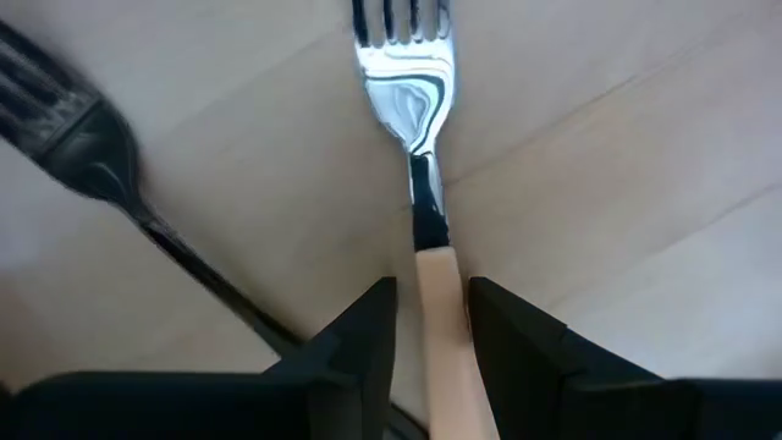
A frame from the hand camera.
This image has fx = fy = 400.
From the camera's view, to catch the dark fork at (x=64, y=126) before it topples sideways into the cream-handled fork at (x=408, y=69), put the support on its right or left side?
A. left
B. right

B. right

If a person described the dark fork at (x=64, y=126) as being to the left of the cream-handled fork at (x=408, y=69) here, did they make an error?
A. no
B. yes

A. no

